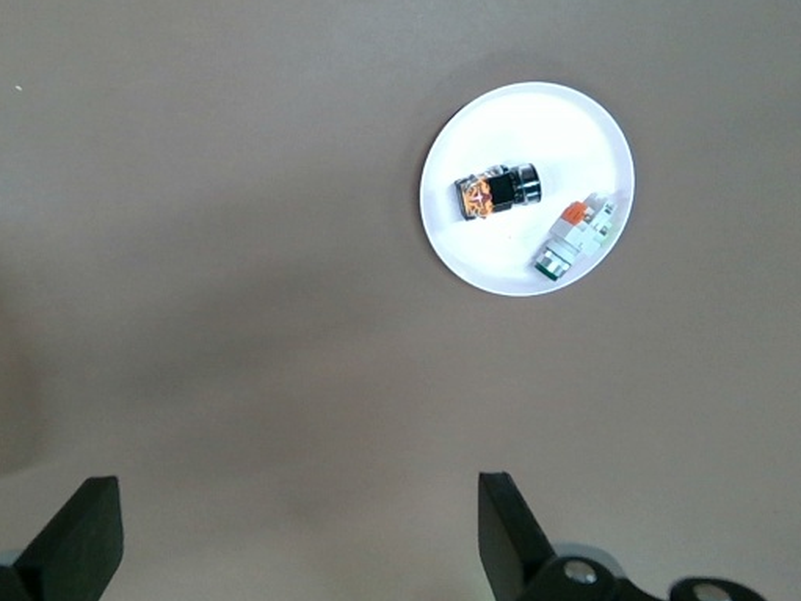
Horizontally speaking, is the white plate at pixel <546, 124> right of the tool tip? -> yes
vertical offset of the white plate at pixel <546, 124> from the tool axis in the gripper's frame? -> 0.138 m up
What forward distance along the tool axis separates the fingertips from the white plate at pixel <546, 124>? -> 0.375 m
